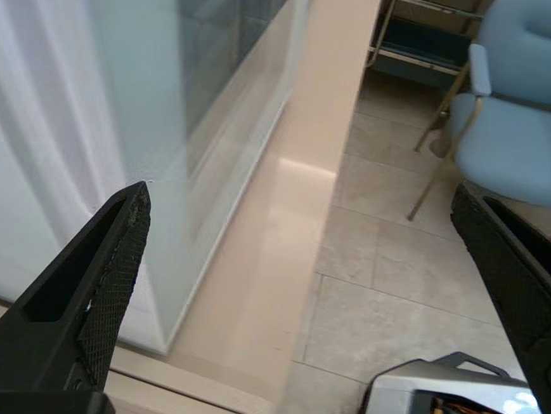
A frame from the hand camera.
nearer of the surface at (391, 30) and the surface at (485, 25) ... The surface at (485, 25)
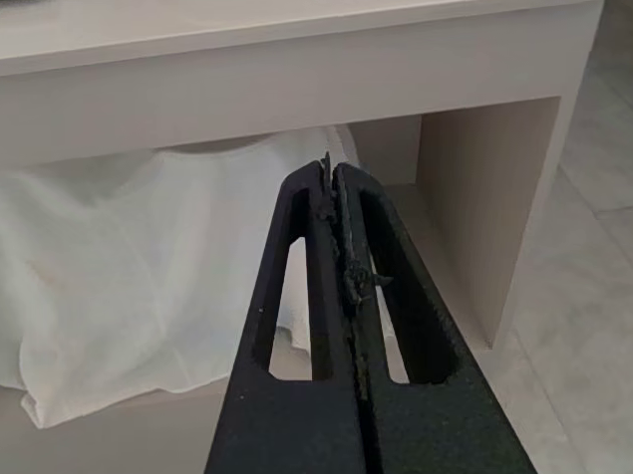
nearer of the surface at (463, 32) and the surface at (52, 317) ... The surface at (463, 32)
